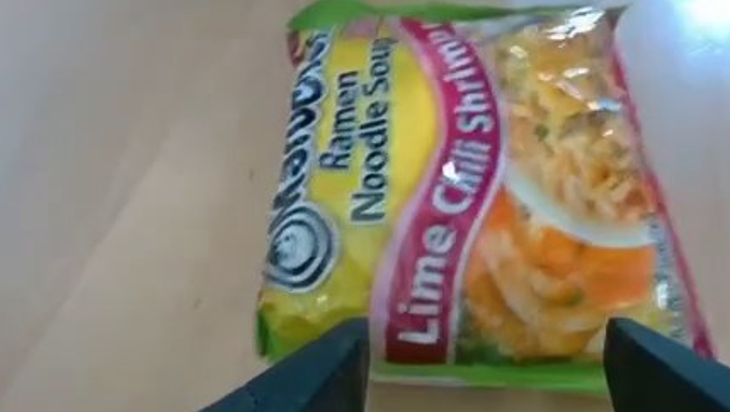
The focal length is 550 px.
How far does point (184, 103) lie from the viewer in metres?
0.216

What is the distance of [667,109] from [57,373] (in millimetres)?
217

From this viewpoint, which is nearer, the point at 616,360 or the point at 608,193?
the point at 616,360

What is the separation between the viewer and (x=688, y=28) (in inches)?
8.88

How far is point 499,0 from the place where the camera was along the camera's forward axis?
243 millimetres

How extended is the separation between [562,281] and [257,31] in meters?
0.171

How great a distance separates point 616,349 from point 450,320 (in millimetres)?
38

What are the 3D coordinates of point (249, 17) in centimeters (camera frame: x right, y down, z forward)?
(-4.7, -7.9, 24.4)

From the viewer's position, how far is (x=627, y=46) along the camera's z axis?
0.722ft

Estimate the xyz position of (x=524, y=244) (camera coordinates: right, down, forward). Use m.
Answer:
(0.037, 0.009, 0.125)

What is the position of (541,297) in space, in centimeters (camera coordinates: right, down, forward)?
(4.0, 2.1, 12.1)

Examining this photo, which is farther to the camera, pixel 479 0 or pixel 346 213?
pixel 479 0

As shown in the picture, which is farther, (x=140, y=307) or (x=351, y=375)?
(x=140, y=307)

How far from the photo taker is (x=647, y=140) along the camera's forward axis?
0.190 metres

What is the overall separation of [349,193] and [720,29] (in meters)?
0.194

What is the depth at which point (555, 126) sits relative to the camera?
0.143 m

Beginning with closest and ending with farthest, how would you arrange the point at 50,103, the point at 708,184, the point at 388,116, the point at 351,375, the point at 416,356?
the point at 351,375 < the point at 416,356 < the point at 388,116 < the point at 708,184 < the point at 50,103

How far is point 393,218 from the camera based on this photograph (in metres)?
0.131

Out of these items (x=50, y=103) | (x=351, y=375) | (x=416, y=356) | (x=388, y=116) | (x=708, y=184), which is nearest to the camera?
(x=351, y=375)

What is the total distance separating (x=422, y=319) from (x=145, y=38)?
0.594ft

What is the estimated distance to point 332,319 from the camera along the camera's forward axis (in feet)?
0.406

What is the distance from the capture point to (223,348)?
157 mm
